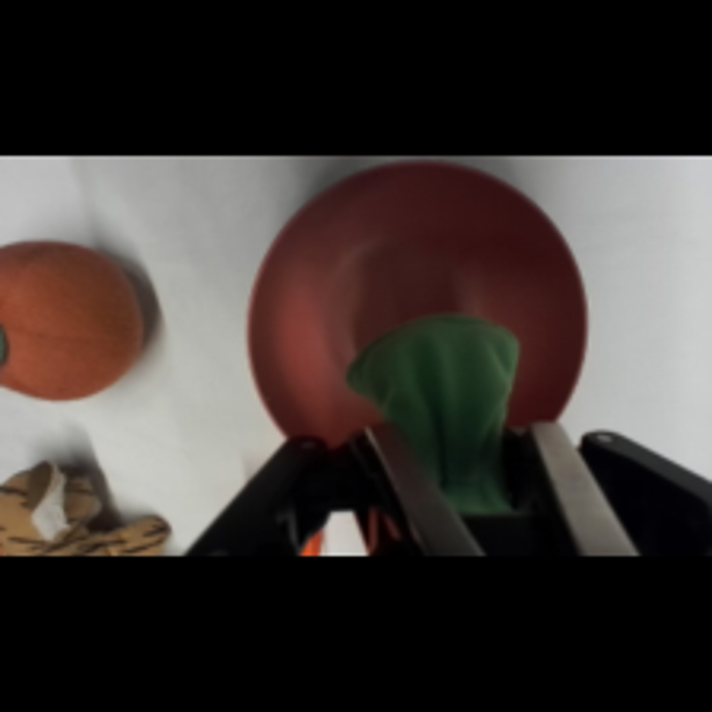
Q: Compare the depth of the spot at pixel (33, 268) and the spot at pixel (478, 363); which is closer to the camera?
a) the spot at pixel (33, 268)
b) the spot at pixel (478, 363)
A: b
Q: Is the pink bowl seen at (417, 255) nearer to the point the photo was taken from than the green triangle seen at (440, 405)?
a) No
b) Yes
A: a
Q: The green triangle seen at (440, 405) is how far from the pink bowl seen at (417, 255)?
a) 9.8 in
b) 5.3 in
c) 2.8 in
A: b
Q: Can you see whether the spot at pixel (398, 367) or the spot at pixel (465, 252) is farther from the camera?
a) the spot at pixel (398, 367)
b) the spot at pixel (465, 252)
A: b
